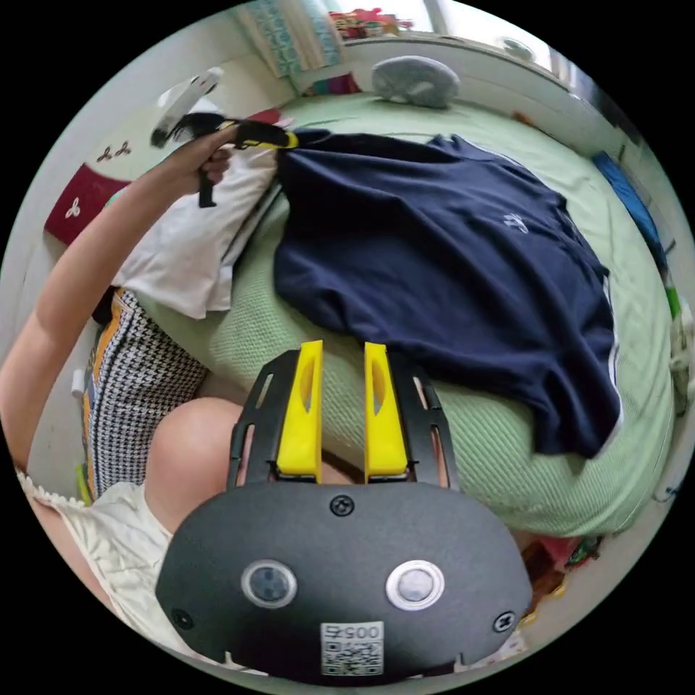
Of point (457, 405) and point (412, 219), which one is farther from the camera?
point (412, 219)
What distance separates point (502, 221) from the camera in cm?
23.1
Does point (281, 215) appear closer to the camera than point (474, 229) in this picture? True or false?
False
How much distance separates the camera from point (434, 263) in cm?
23.9
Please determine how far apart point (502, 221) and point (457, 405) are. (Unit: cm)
30.2
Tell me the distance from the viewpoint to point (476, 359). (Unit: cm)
19.8
